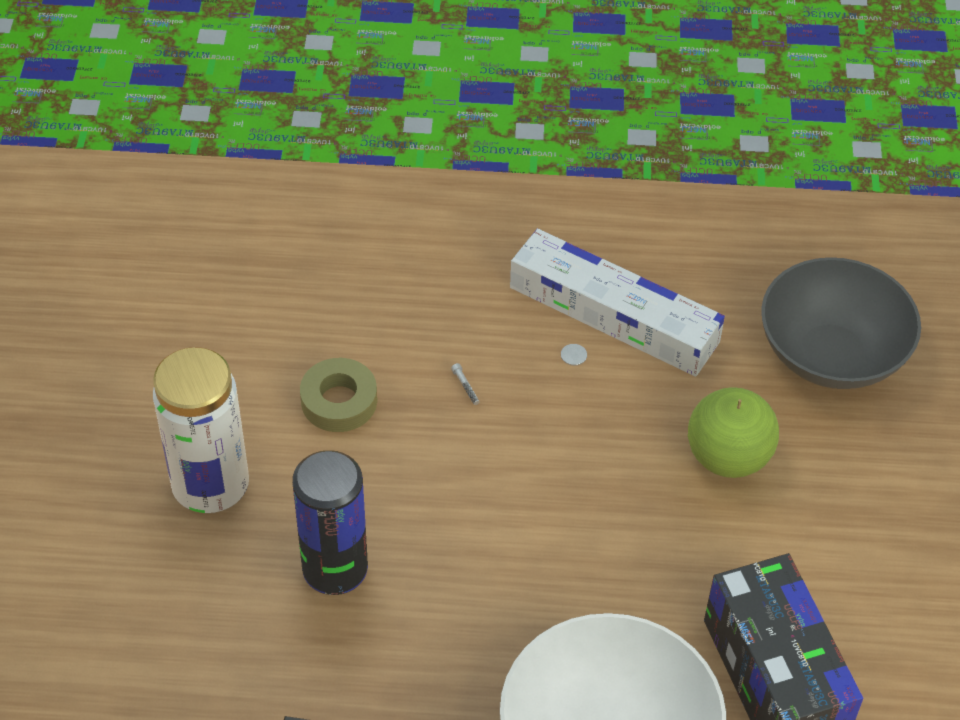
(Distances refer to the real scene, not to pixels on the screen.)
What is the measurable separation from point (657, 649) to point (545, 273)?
379 mm

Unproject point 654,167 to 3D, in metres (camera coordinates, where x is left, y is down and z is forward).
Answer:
(-0.244, -0.270, 2.657)

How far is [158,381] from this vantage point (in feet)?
4.79

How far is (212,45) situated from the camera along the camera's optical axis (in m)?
2.79

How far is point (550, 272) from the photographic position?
167.9cm

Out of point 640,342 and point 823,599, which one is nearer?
point 823,599

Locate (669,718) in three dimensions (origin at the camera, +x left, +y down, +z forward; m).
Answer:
(-0.145, 0.274, 1.449)

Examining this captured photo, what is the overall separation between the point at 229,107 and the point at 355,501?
4.583 ft

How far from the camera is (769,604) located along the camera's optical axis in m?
1.44

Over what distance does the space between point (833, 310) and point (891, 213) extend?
143mm

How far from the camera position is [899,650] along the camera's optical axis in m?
1.50

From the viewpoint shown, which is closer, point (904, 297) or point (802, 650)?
point (802, 650)

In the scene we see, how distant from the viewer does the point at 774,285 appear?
166.4 centimetres

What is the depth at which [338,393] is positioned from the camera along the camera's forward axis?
1.64m

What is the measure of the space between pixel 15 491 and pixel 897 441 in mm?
745

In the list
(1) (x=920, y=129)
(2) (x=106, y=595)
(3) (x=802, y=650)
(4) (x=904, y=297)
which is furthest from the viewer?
(1) (x=920, y=129)

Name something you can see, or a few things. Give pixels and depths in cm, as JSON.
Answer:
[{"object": "box", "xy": [616, 302], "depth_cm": 165.9}]

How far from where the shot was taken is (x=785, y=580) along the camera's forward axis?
1.45m
